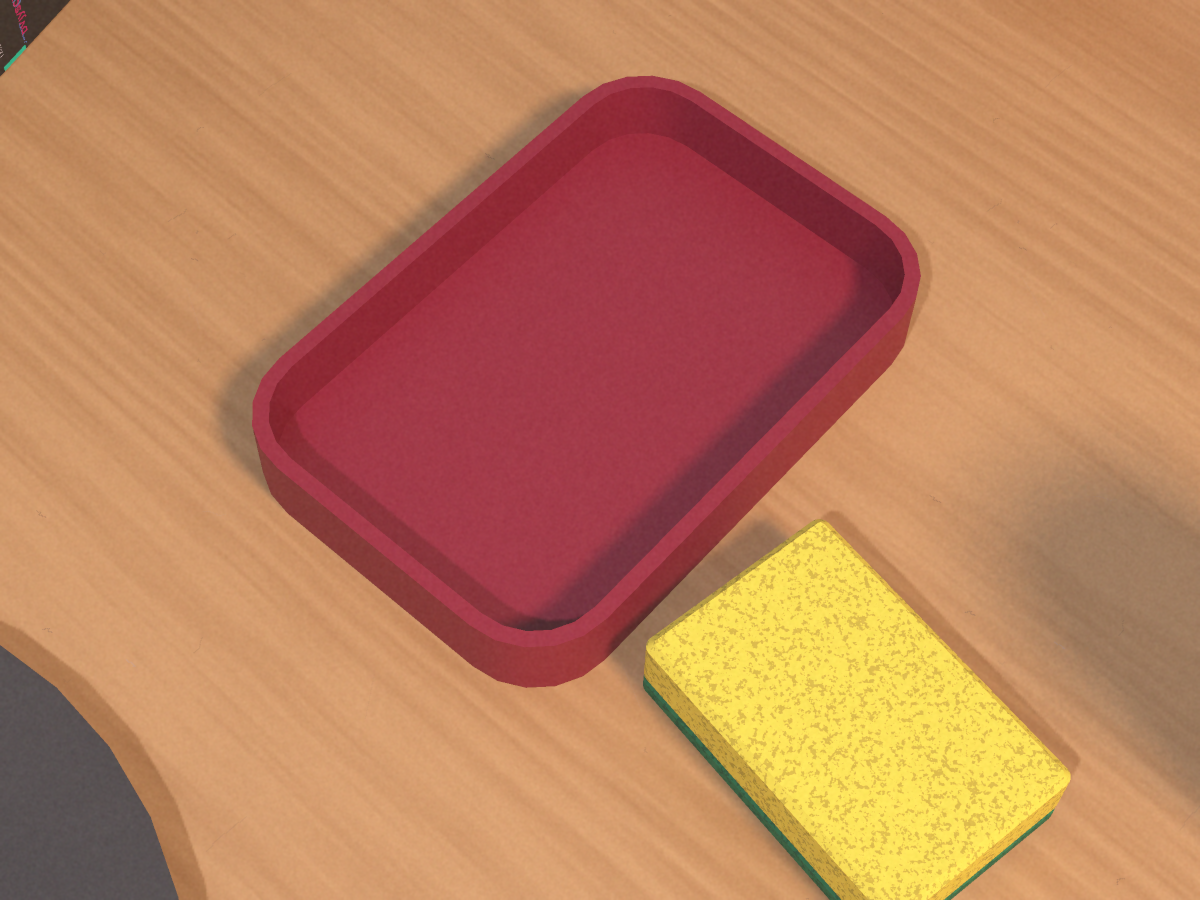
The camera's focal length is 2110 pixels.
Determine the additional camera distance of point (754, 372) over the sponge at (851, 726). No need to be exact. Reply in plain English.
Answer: 8 cm more distance.
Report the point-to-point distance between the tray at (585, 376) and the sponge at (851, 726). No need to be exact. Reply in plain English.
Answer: Around 13 cm.
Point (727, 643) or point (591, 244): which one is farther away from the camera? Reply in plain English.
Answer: Point (591, 244), it's more distant.
